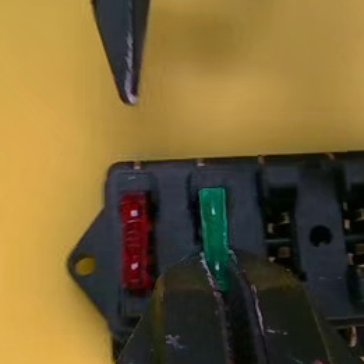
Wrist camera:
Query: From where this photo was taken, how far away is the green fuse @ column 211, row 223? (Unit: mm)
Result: Its depth is about 114 millimetres.
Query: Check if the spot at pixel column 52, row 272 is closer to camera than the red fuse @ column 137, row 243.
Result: nope
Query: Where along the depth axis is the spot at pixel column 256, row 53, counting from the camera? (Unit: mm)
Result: Estimated at 159 millimetres.
